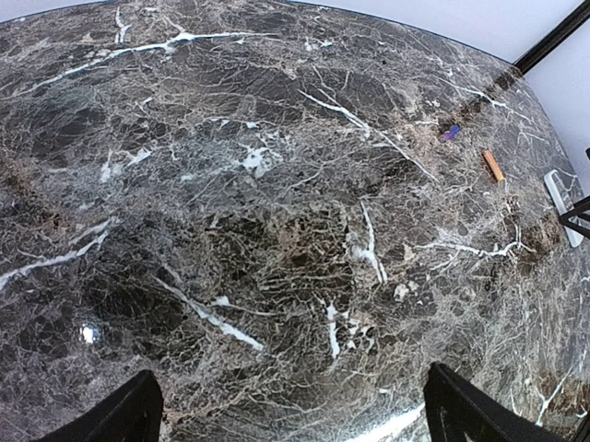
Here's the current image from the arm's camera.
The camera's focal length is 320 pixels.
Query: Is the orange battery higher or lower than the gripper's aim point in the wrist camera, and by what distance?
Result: 24 mm up.
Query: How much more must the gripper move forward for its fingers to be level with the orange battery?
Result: 291 mm.
